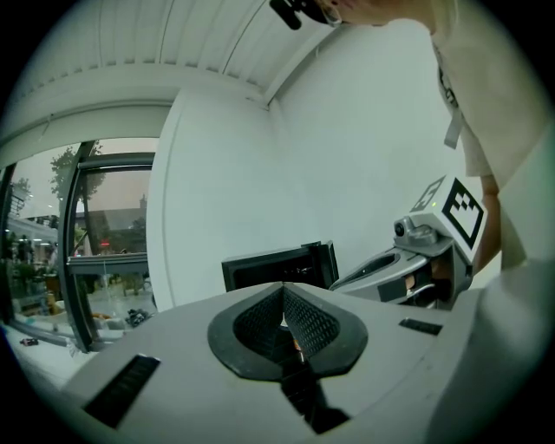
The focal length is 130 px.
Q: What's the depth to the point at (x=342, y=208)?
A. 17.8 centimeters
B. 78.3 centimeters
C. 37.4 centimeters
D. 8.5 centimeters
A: B
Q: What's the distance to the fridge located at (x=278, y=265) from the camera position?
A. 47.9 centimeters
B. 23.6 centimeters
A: A
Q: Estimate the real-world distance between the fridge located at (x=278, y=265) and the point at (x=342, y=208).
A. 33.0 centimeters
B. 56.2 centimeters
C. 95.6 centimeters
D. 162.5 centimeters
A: B
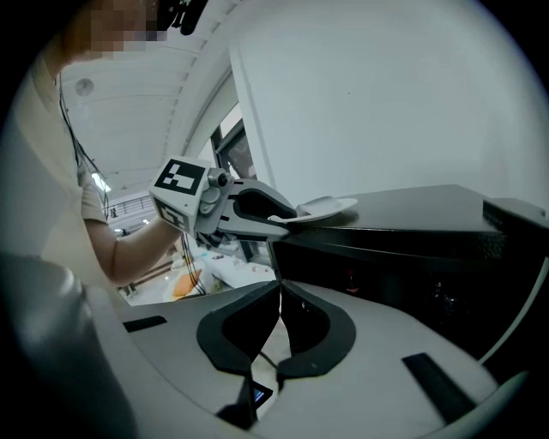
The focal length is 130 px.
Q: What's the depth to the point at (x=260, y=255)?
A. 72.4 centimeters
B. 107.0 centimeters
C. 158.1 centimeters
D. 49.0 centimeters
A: C
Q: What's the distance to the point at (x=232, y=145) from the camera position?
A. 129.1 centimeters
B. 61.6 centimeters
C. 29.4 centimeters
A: A
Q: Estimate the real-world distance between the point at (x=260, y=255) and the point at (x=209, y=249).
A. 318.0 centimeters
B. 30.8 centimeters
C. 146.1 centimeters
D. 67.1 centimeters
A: C
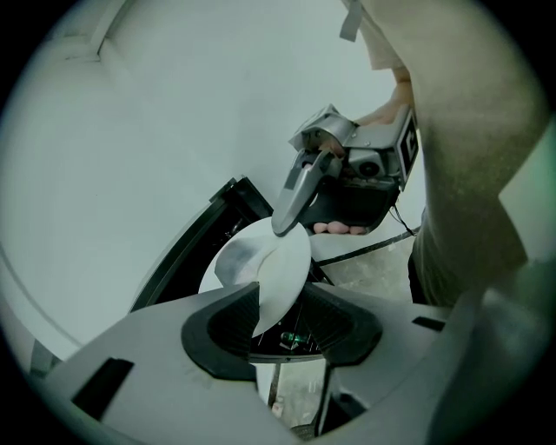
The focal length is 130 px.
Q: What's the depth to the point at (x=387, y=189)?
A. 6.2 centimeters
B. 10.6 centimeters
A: B
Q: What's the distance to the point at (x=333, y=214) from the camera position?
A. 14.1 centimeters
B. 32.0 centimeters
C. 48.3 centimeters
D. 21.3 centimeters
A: A
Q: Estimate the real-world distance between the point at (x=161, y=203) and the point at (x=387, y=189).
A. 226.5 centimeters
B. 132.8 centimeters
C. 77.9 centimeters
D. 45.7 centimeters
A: C
